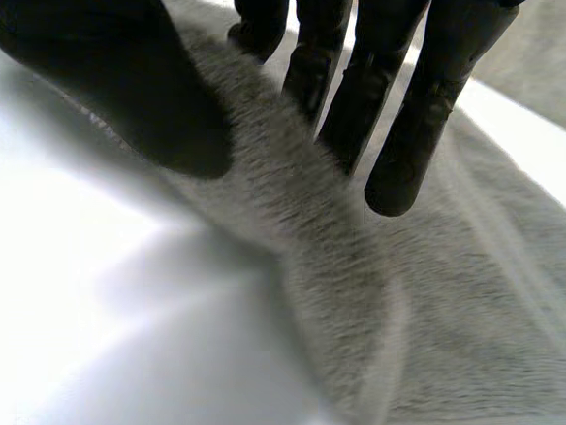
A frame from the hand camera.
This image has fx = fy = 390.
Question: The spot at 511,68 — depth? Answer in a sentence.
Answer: Measured from the camera, the spot at 511,68 is 56.4 cm away.

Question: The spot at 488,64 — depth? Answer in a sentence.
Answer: Measured from the camera, the spot at 488,64 is 58.2 cm away.

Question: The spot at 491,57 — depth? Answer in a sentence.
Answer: Measured from the camera, the spot at 491,57 is 57.6 cm away.

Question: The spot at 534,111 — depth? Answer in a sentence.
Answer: Measured from the camera, the spot at 534,111 is 55.9 cm away.

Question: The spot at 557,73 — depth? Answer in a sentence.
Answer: Measured from the camera, the spot at 557,73 is 53.1 cm away.

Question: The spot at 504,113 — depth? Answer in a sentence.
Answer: Measured from the camera, the spot at 504,113 is 52.6 cm away.

